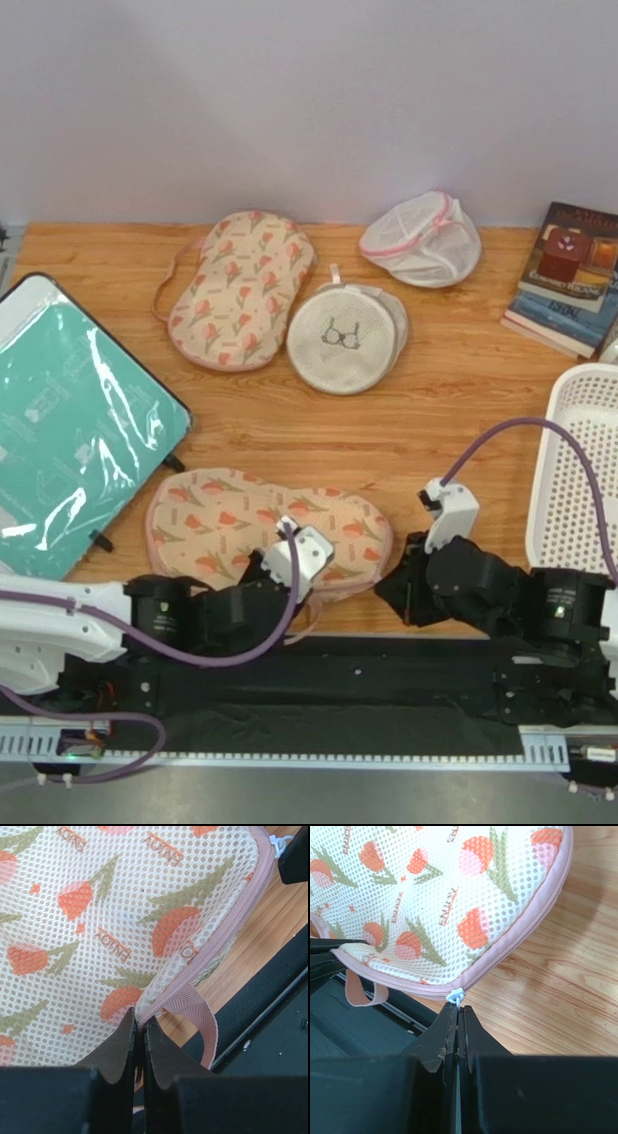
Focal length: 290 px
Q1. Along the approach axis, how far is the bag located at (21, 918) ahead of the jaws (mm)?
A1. 48

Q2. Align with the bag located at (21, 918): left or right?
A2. left

